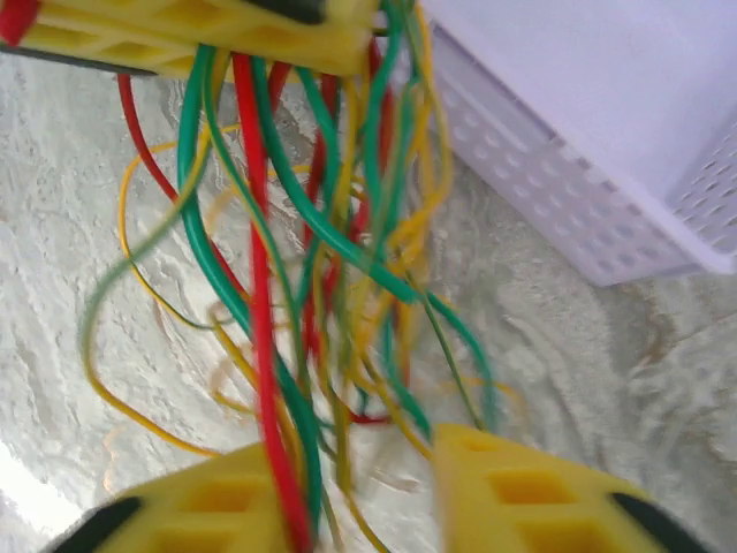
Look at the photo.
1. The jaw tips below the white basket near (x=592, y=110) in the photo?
yes
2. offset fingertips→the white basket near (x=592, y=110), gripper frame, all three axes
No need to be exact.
6 in right, 2 in up, 9 in forward
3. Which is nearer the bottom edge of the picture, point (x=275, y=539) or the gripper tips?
point (x=275, y=539)
